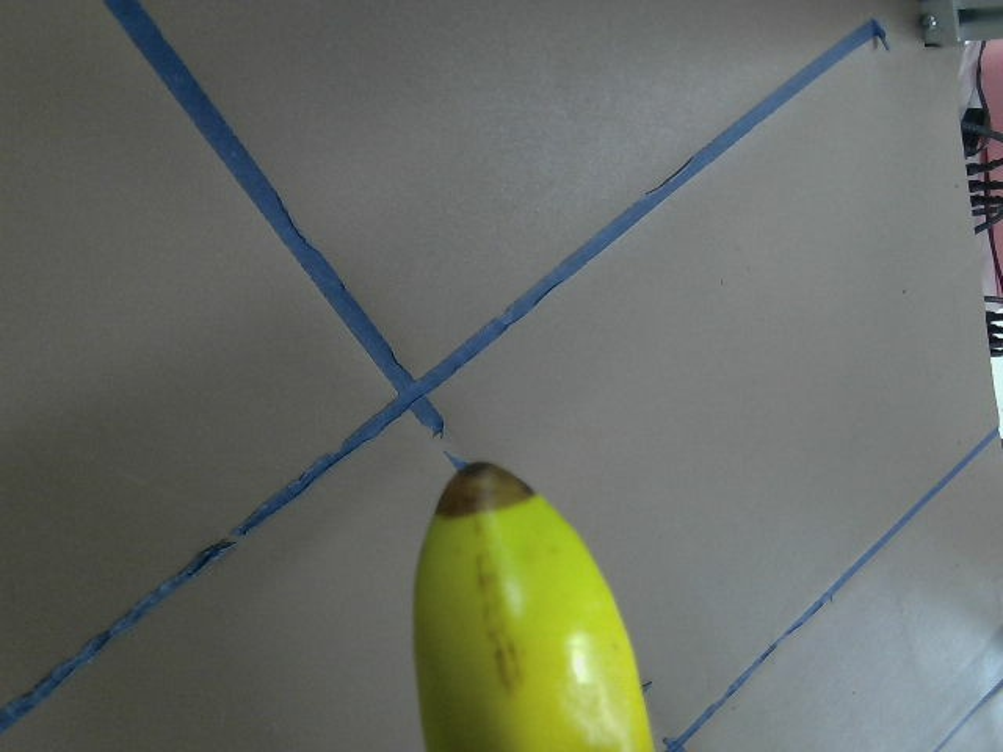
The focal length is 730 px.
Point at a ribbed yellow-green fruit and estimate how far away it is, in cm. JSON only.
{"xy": [524, 654], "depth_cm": 12.4}
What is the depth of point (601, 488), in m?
0.44
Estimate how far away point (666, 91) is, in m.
0.37
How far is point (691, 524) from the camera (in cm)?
49.2
